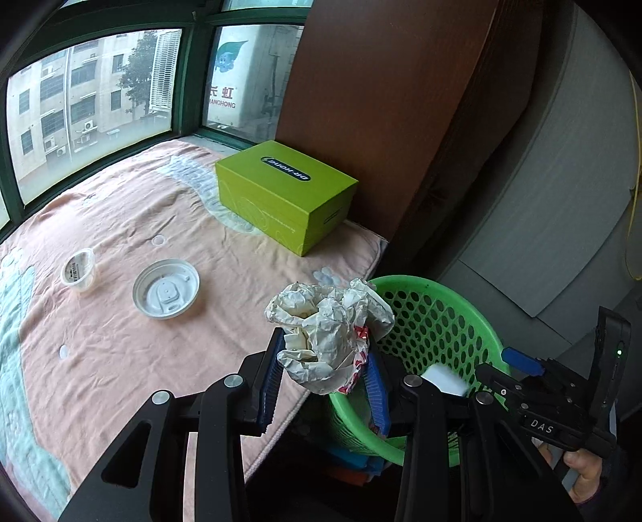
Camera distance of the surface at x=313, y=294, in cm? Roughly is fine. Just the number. 11
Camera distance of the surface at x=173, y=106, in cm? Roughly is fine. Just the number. 56
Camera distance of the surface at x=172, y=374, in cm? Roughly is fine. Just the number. 22
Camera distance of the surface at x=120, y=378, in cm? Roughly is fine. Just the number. 19
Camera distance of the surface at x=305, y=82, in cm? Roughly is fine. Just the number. 35
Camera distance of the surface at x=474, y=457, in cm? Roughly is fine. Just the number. 5
